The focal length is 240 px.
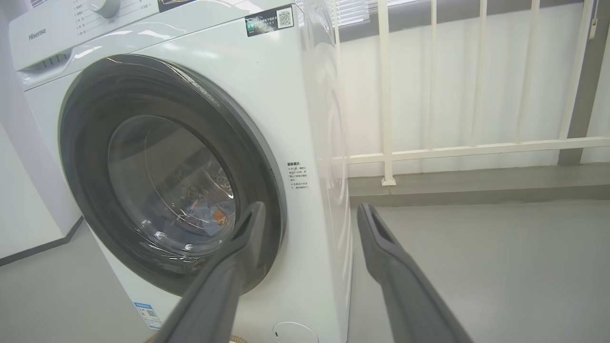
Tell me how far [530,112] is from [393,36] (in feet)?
2.175

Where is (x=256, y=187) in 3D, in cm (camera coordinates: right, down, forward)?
(-7.4, 2.4, 35.2)

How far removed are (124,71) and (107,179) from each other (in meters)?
0.256

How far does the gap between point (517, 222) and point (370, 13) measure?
0.996 metres

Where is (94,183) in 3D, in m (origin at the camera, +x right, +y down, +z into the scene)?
(-0.426, 0.024, 0.458)

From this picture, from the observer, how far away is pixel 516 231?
32.10 inches

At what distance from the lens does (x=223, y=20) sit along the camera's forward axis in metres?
0.309

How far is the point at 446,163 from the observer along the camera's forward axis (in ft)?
3.808

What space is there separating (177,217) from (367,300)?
542mm

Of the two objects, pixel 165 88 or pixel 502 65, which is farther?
pixel 502 65

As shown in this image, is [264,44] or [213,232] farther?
[213,232]

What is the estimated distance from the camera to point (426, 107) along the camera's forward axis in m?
1.043

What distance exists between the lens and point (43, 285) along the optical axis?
965 millimetres

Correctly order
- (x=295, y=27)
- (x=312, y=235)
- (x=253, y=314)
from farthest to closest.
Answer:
1. (x=253, y=314)
2. (x=312, y=235)
3. (x=295, y=27)

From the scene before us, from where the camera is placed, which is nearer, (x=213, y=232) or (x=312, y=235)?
(x=312, y=235)

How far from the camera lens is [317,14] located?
1.314ft

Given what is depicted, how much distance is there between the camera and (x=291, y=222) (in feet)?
1.275

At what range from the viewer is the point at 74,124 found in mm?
386

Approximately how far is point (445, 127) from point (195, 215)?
3.528 ft

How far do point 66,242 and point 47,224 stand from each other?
139mm

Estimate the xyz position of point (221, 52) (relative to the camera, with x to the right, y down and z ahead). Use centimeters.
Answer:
(-11.7, -16.5, 32.1)

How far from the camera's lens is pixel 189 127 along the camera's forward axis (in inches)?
14.14

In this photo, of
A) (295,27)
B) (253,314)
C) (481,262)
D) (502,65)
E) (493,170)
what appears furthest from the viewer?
(493,170)
